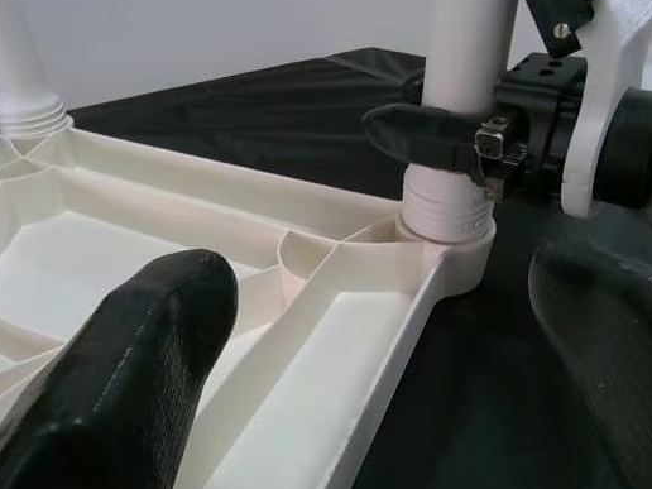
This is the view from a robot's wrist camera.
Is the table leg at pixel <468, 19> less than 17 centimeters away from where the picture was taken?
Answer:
no
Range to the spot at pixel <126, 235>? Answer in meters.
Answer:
Roughly 0.349 meters.
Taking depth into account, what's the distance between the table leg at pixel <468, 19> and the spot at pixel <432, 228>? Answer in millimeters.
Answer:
108 millimeters
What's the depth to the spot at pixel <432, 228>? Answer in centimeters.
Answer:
Its depth is about 28.3 centimeters.
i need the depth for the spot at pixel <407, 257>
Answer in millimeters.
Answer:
Maybe 290 millimeters.
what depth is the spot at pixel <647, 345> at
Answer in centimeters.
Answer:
Its depth is about 6.9 centimeters.
